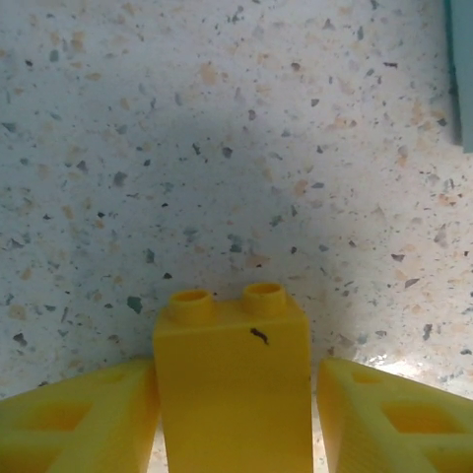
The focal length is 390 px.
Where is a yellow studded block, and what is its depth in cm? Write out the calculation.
Pixel: (231, 379)
Endpoints: (157, 380), (310, 377)
Apparent size = sqrt((310 - 157)**2 + (380 - 377)**2) = 153 px
Actual size ~ 3.1 cm
Depth = focal length * actual size / apparent size = 390 * 3.1 / 153 = 7.9 cm
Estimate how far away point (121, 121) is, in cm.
8.2
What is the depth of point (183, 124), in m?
0.08
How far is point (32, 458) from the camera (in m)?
0.06
